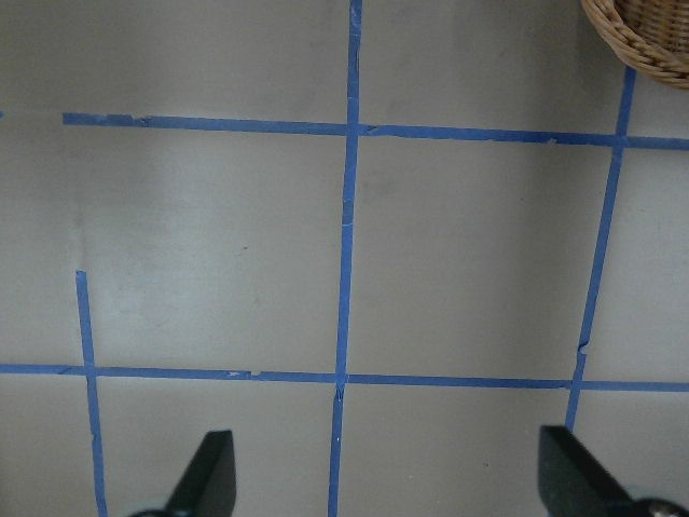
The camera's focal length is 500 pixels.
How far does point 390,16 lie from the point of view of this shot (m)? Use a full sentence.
Point 390,16 appears at a camera distance of 0.407 m.

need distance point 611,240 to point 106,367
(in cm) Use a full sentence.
The distance from point 611,240 to point 106,367 is 49.5 cm.

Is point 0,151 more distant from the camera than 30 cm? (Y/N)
Y.

